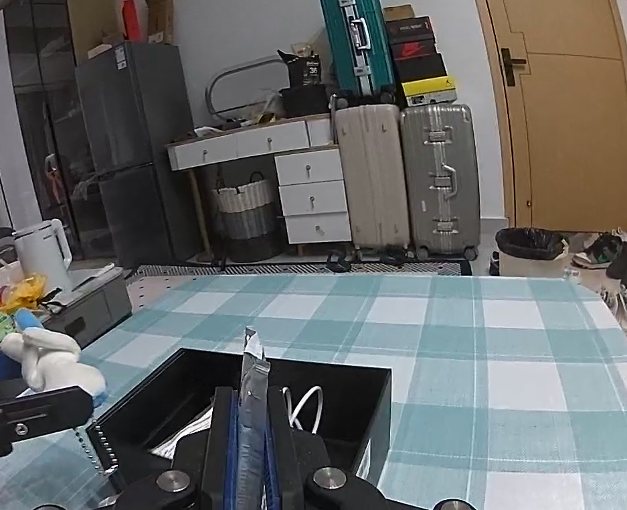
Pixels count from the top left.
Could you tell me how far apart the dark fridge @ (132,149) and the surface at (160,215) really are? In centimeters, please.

~44.7 centimeters

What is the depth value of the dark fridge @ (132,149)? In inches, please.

~88.7 inches

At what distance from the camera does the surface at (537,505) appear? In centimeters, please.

~20.7 centimeters

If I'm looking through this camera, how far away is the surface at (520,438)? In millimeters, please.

~272 millimeters

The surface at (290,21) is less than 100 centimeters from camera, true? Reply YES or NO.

NO

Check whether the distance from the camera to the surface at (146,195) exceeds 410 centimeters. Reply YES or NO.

NO

